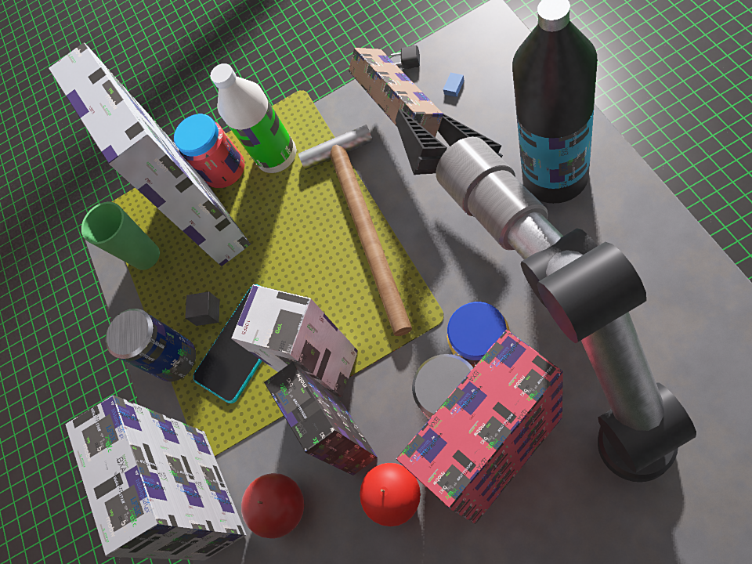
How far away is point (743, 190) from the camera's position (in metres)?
1.51

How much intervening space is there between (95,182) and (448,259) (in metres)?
1.40

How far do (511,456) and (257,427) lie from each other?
1.170 ft

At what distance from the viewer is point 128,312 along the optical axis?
0.87 m

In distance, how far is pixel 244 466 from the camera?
889mm

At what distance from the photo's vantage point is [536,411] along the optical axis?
2.139 feet

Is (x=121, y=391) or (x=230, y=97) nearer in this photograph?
(x=230, y=97)

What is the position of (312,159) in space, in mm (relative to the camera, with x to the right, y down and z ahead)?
(-93, -181, 1018)

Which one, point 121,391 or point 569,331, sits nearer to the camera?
point 569,331

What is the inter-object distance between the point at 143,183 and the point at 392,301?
0.34 meters

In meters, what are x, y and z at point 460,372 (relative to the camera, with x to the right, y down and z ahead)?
(0.092, 0.099, 0.755)

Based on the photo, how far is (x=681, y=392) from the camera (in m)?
0.80

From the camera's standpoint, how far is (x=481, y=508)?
75.7 cm

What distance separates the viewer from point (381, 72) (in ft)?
3.10

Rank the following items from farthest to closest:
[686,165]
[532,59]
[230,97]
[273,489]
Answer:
[686,165] → [230,97] → [273,489] → [532,59]

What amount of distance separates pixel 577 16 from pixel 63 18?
5.384ft

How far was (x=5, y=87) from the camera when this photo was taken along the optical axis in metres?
2.22

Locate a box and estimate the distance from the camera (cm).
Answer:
[392, 88], 91.3 cm
